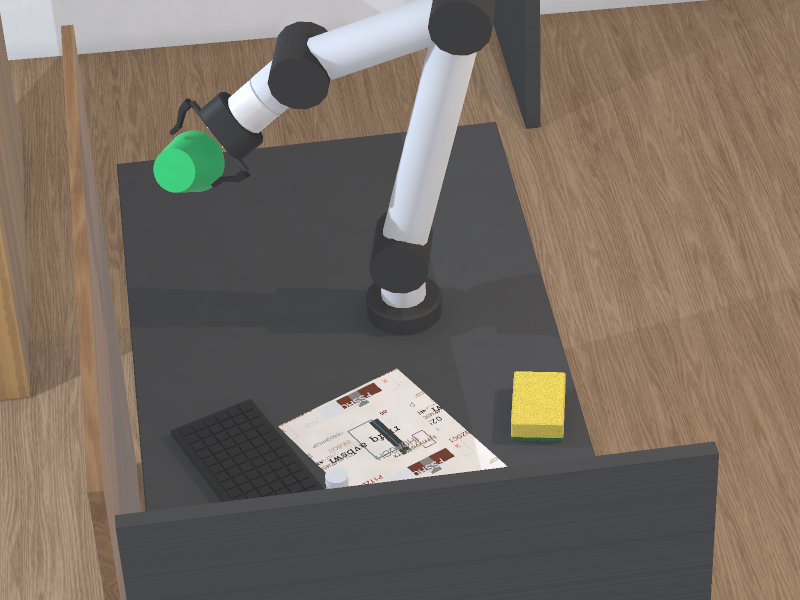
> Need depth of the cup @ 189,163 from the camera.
Roughly 3.56 metres from the viewpoint.
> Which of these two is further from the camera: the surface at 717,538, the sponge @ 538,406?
I'd go with the surface at 717,538.
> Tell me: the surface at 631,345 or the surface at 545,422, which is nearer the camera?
It's the surface at 545,422.
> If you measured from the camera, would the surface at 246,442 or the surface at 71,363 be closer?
That's the surface at 246,442.
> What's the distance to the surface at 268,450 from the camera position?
Approximately 3.49 metres.
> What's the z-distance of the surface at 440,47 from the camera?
It's roughly 3.39 metres from the lens.
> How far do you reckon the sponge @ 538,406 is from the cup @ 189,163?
Straight line: 0.61 metres.
